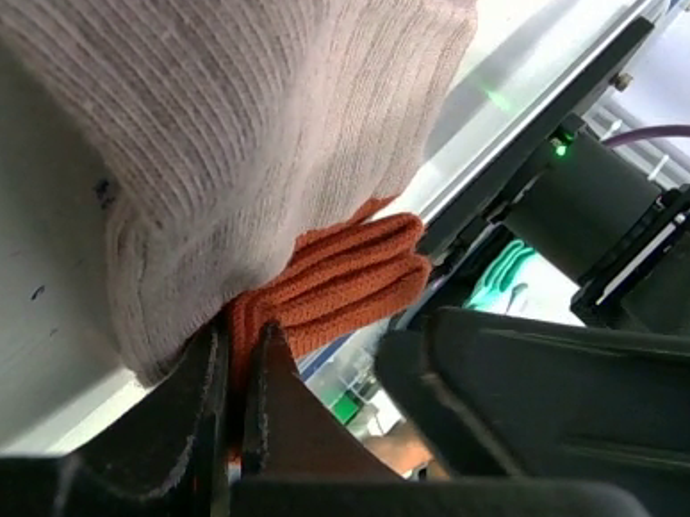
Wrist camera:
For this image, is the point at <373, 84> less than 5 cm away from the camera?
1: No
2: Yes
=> 1
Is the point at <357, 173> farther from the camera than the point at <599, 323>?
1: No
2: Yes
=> 1
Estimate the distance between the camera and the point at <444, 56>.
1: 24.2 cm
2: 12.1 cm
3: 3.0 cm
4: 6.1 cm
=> 2
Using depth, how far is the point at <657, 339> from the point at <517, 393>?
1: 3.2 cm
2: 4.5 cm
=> 1
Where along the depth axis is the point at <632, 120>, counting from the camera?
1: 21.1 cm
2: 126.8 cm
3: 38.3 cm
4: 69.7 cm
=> 4
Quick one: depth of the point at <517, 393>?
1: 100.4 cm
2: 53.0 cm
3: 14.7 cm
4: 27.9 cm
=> 3
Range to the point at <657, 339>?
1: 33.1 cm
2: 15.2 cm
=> 2
